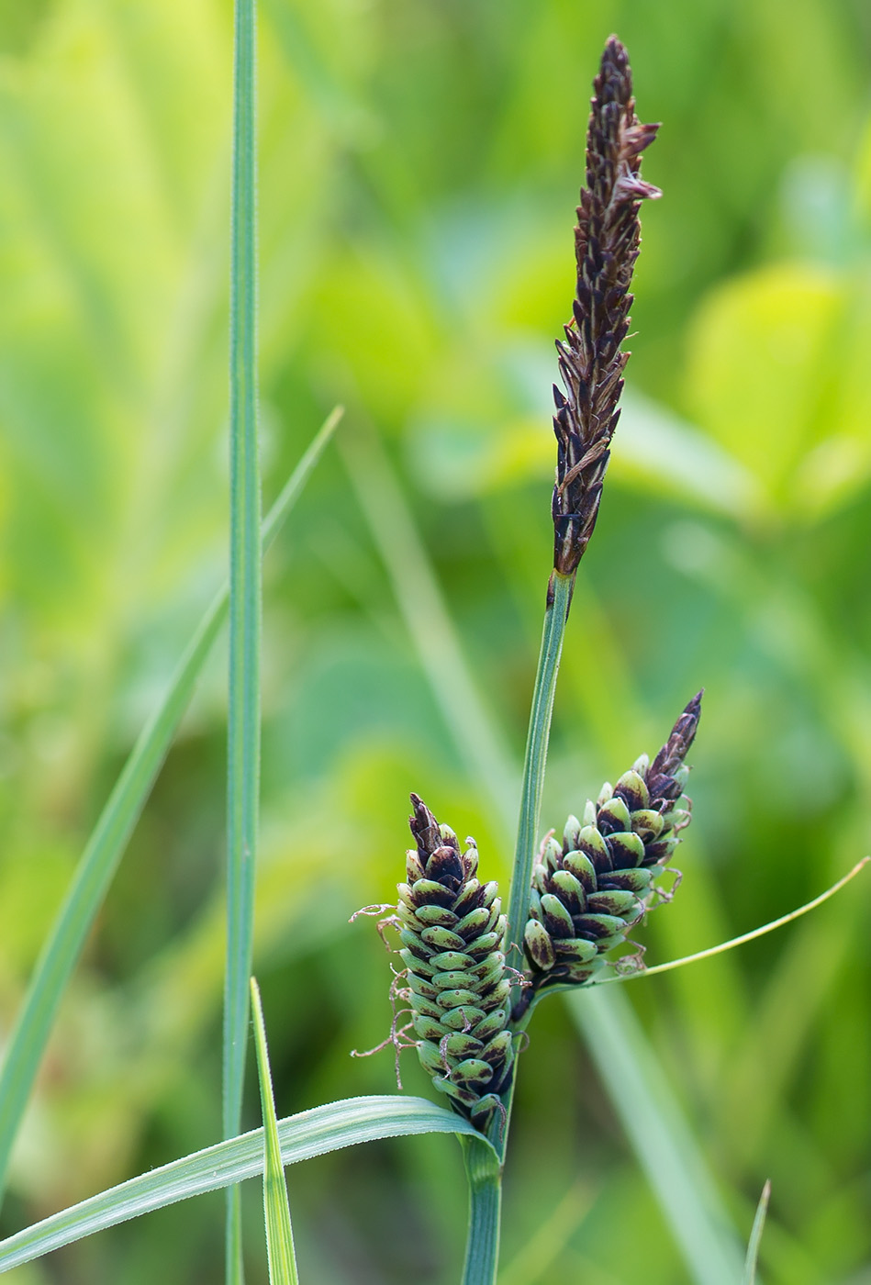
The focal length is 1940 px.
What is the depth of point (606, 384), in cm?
9.1
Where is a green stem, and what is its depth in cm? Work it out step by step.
Location: (514, 935)
Edges: (473, 1280), (555, 571)
Span in pixels = √((555 − 473)² + (1280 − 571)²) = 714 px
Real span ≈ 3.6 cm
Distance from the camera = focal length × real span / span in pixels = 1940 × 3.6 / 714 = 9.8 cm
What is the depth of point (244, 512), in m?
0.108
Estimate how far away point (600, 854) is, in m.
0.097
